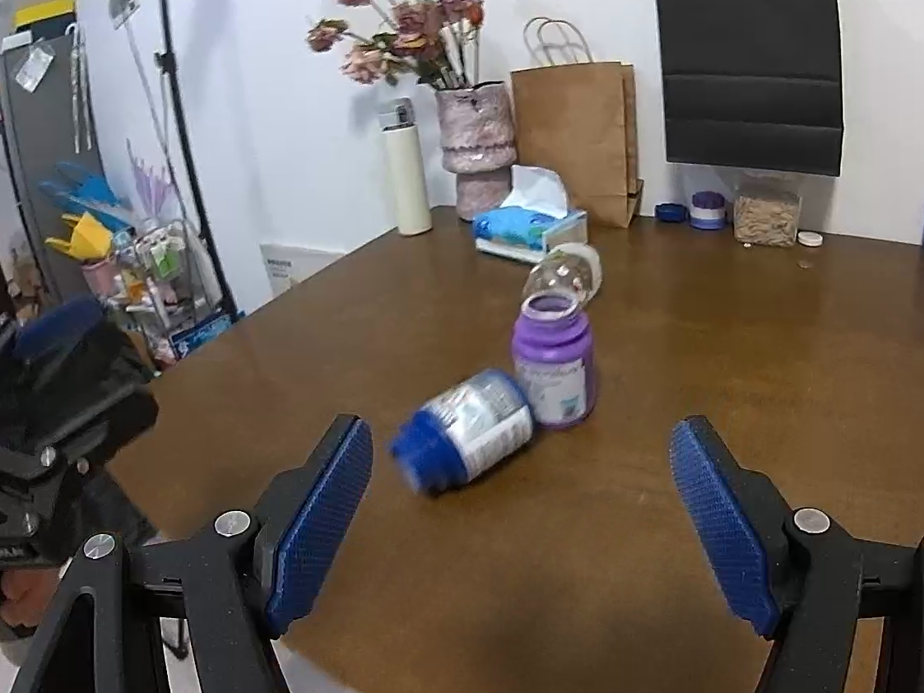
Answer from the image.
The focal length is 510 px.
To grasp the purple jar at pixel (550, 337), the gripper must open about 6 cm.
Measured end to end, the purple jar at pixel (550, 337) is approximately 11 cm.
